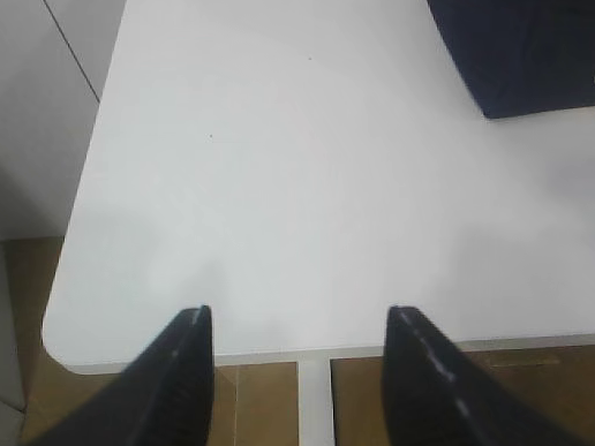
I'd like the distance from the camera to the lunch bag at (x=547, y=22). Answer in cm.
31.7 cm, roughly.

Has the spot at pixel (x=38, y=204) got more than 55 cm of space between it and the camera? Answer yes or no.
yes

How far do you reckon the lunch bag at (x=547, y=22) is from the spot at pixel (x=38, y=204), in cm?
That's roughly 102.4 cm.

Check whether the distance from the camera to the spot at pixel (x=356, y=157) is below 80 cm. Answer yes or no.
yes

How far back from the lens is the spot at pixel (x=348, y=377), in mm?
The spot at pixel (x=348, y=377) sits about 1093 mm away.

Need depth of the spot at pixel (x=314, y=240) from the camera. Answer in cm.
About 34.9 cm.

